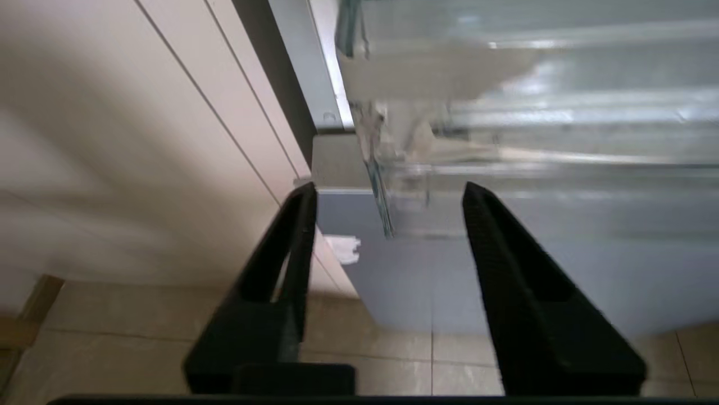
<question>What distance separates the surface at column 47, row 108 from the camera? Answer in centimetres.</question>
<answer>38.1</answer>
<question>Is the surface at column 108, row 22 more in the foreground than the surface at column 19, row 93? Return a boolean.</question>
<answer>true</answer>
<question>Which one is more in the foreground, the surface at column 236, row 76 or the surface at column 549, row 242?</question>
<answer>surface at column 236, row 76</answer>
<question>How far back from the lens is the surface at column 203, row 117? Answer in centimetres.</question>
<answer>37.8</answer>
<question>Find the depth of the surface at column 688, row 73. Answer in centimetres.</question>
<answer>26.1</answer>
